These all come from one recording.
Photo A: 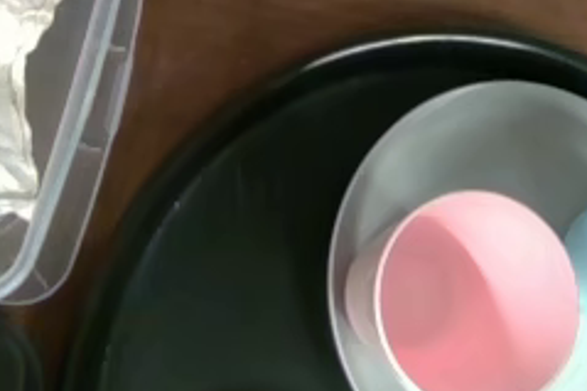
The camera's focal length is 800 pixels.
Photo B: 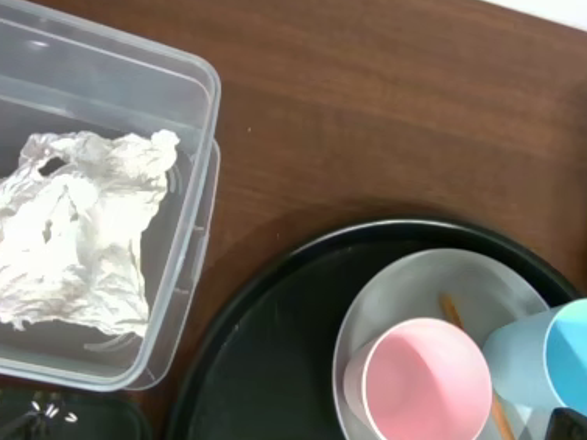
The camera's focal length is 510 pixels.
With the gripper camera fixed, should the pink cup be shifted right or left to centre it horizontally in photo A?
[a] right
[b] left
b
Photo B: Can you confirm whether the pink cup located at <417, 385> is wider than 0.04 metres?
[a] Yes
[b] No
a
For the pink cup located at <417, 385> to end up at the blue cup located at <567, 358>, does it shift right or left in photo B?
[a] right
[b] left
a
